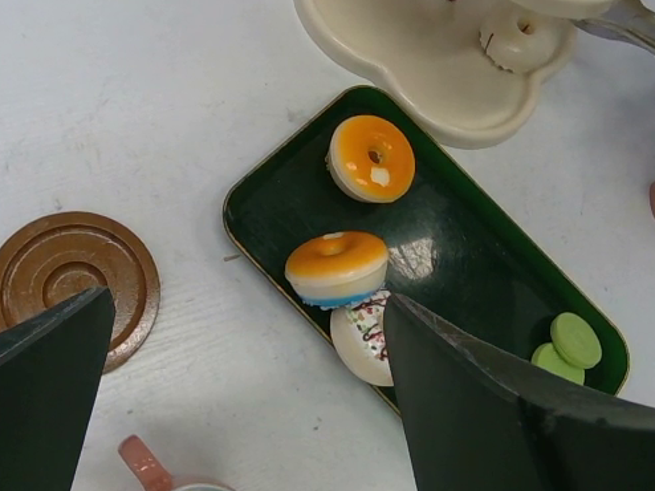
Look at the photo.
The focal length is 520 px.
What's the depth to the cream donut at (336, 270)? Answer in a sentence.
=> From where the picture was taken, the cream donut at (336, 270) is about 12.7 inches away.
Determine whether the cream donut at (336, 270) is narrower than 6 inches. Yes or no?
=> yes
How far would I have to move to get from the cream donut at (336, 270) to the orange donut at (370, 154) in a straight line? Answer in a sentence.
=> The vector from the cream donut at (336, 270) to the orange donut at (370, 154) has a length of 4.3 inches.
